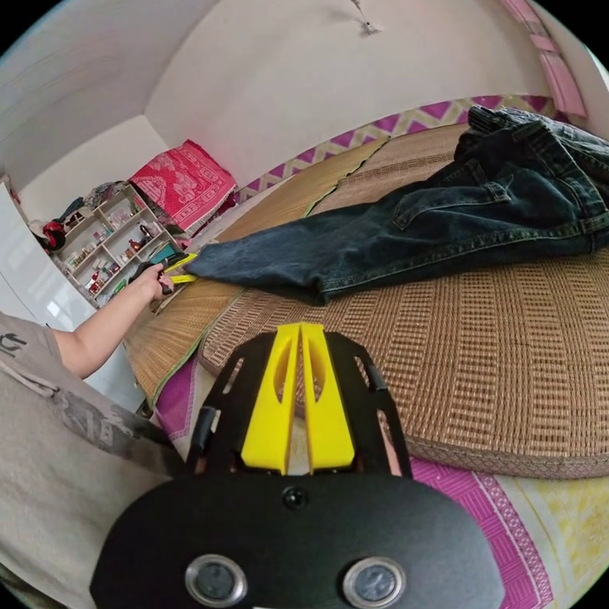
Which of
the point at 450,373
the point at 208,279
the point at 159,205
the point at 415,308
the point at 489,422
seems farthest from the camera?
the point at 159,205

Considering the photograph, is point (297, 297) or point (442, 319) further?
point (297, 297)

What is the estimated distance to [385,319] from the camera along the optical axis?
0.347m

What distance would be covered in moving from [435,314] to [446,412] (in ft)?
0.495

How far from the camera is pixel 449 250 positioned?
315mm

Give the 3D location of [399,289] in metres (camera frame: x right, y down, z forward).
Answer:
(0.168, -0.028, 0.379)

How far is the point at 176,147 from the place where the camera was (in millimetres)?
2788

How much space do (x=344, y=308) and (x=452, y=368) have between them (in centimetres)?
22.2

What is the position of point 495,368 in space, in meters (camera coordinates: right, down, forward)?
(0.229, 0.071, 0.203)

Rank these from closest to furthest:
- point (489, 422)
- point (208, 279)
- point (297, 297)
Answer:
point (489, 422)
point (297, 297)
point (208, 279)

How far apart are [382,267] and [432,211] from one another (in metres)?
0.141

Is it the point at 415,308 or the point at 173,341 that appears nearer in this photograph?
the point at 415,308

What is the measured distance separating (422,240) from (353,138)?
7.211ft

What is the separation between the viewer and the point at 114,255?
2.430m

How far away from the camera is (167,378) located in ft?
1.561

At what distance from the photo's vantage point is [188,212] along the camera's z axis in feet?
8.947

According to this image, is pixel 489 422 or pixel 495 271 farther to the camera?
pixel 495 271

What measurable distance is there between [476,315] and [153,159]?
12.412 feet

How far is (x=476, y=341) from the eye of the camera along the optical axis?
0.791 ft

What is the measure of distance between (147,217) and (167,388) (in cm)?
326.3

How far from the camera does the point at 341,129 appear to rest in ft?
6.252

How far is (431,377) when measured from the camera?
245mm

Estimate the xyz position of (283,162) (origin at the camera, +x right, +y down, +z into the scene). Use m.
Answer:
(-0.256, -1.786, 2.514)
